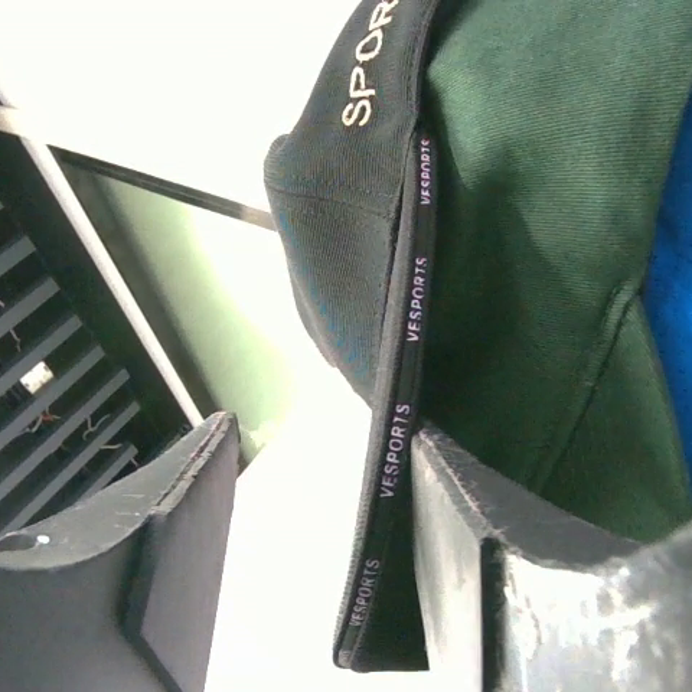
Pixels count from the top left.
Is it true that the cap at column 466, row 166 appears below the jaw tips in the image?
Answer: No.
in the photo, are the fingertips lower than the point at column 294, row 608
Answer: No.
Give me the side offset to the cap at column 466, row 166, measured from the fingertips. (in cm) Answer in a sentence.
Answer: Seen from the wrist camera, the cap at column 466, row 166 is offset from the fingertips by 3.6 centimeters right.
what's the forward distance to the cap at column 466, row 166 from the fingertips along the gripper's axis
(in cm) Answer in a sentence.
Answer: Counting only the direction the gripper points, the cap at column 466, row 166 is ahead of the jaw tips by 4.7 centimeters.
